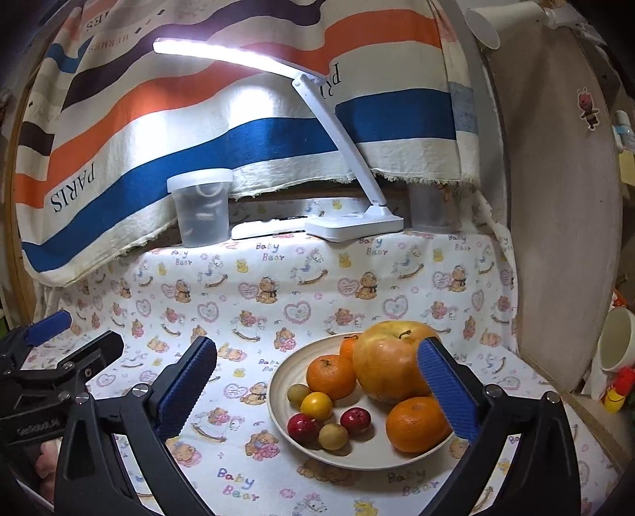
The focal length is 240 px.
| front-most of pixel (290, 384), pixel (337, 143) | pixel (290, 384) |
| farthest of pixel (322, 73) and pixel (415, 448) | pixel (322, 73) |
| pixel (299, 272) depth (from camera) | 31.2 cm |
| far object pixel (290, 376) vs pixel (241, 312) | pixel (241, 312) |
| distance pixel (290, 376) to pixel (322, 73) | 40.9 cm |
